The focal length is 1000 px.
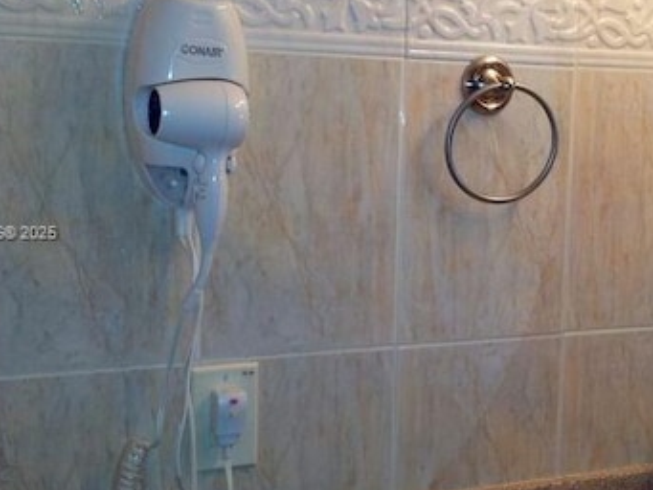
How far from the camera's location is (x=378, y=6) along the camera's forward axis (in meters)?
1.32

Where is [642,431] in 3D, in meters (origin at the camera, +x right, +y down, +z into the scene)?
(0.50, 0.30, 1.56)

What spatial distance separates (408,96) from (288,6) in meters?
0.20

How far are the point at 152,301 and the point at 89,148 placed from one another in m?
0.20

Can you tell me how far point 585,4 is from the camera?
4.70 feet

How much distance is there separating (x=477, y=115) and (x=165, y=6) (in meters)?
0.47

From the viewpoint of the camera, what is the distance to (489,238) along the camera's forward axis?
142cm

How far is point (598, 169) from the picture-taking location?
4.84 ft

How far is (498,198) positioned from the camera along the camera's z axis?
1397 mm

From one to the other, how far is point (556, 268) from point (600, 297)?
9 centimetres

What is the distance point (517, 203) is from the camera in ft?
4.70

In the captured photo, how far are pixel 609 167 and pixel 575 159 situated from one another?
0.21ft

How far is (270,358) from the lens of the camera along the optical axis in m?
1.33

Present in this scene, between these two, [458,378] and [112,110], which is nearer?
[112,110]

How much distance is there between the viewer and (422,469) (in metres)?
1.43

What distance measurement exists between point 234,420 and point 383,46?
53cm

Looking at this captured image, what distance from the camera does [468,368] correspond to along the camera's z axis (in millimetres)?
1443

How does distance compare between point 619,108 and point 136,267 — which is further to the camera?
point 619,108

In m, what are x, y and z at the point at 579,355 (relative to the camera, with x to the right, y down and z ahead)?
(0.39, 0.17, 1.51)

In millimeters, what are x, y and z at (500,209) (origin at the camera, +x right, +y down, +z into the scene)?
(250, -51, 1422)
